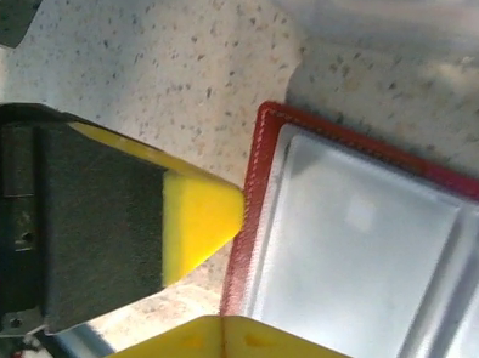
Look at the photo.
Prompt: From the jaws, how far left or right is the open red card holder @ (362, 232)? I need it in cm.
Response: Right: 4.3 cm.

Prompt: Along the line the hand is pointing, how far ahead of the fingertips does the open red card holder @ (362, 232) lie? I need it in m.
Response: 0.053 m.

